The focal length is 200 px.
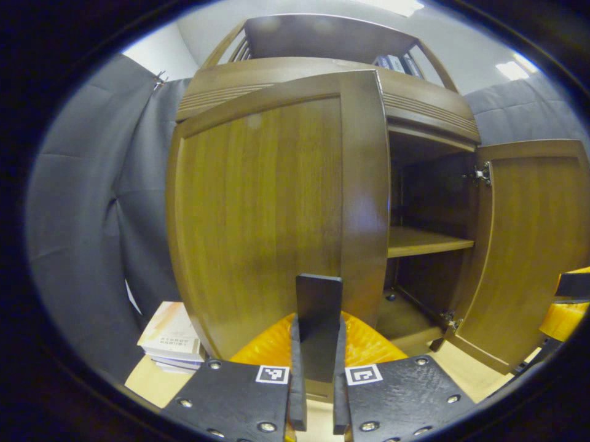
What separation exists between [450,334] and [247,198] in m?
0.467

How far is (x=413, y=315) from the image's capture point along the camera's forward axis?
37.2 cm

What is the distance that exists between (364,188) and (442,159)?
1.266 ft

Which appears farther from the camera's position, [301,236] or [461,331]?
[461,331]

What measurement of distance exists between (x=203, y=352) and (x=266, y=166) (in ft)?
1.385

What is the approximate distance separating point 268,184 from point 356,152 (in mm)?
76

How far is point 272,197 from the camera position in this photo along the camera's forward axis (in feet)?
0.519

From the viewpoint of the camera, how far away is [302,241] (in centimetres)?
15.7

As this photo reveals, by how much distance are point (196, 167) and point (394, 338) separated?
47.2 cm

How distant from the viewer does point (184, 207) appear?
19.2 cm

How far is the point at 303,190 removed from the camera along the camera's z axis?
153mm

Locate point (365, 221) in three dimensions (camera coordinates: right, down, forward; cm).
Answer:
(5.2, 0.0, 13.7)

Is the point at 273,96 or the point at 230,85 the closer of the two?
the point at 273,96

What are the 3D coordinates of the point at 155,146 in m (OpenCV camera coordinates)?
(-0.685, -0.408, 0.709)

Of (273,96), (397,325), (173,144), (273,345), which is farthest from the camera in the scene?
(397,325)

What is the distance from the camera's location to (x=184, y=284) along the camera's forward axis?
0.671 feet

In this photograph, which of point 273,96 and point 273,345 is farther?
point 273,96

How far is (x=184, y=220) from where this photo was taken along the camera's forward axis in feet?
0.635

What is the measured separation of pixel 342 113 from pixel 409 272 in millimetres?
569

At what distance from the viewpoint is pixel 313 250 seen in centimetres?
15.6

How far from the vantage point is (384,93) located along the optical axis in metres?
0.218

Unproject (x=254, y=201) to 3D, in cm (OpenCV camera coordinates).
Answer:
(-3.4, -1.8, 16.3)

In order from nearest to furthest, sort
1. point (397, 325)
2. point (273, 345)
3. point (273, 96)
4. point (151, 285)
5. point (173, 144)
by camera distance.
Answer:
point (273, 345) → point (273, 96) → point (173, 144) → point (397, 325) → point (151, 285)
